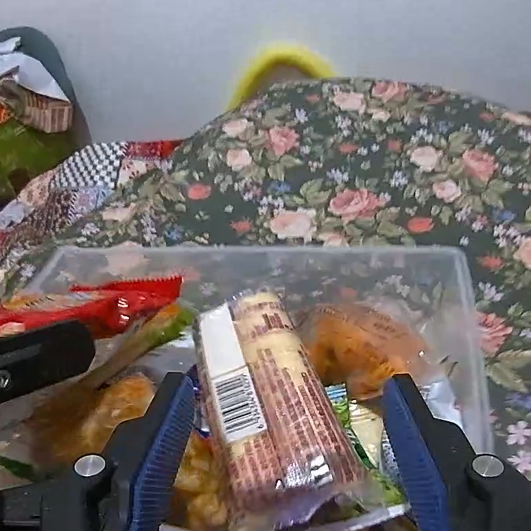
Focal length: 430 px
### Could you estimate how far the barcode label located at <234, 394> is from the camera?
15.0 cm

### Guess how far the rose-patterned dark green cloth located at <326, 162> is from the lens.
52.5 cm

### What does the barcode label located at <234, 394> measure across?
1.5 cm

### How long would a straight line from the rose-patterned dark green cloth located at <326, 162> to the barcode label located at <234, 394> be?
42.8 cm

